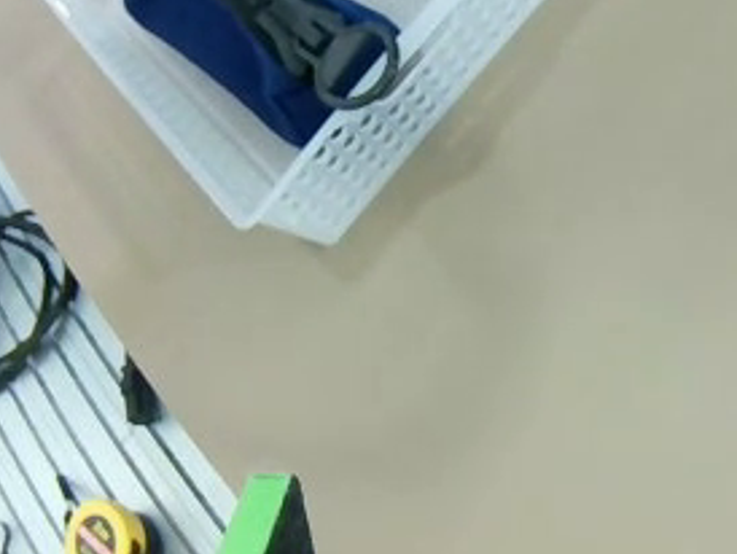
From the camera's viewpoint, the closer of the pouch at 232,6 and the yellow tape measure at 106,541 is the pouch.
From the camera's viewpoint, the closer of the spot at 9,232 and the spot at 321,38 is the spot at 321,38.
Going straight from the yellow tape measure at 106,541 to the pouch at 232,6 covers 38.2 centimeters.
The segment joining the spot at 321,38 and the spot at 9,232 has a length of 48.9 centimeters.
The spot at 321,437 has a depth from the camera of 46.4 centimeters.
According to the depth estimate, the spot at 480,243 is 44.8 centimeters from the camera.
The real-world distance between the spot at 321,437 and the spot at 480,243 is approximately 11.9 centimeters.
